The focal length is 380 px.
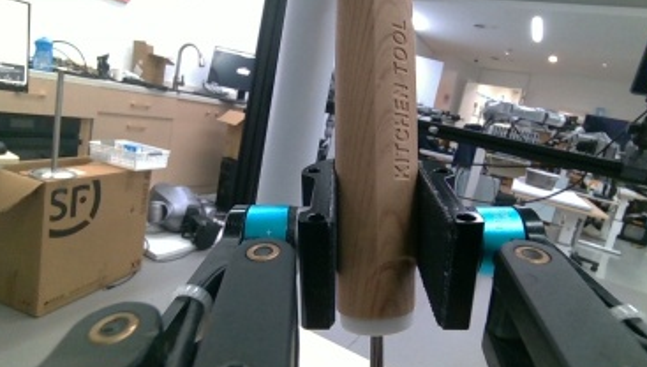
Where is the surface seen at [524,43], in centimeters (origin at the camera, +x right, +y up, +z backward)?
(273.1, 190.5, -503.6)

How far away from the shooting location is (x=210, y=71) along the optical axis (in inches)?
134.12

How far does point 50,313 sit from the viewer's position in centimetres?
150.0

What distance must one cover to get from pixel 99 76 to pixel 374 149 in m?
2.88

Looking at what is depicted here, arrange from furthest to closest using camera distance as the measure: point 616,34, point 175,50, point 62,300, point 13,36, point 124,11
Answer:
point 616,34 > point 175,50 > point 124,11 > point 62,300 > point 13,36

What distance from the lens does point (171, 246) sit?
2.17 metres

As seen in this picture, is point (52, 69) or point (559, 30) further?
point (559, 30)

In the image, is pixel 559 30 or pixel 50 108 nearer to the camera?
pixel 50 108

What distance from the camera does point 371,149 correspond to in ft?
0.28

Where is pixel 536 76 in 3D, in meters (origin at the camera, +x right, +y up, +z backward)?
(2.909, 1.455, -5.055)

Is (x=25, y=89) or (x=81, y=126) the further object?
(x=81, y=126)

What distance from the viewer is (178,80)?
3.23m

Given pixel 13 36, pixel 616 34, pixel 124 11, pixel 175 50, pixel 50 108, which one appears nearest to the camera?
pixel 13 36

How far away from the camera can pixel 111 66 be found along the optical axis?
9.343 ft

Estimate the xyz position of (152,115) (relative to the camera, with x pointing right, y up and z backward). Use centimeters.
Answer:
(-116.7, 46.6, -265.2)

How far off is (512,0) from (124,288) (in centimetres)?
563.6

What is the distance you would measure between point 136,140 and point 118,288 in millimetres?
1168

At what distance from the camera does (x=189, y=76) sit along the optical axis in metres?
3.38

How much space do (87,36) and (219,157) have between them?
1.24m

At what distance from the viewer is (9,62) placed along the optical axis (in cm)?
140.1

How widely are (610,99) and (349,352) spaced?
5.76 meters

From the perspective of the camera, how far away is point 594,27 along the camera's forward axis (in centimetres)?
471.3

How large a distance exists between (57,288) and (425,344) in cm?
155.4
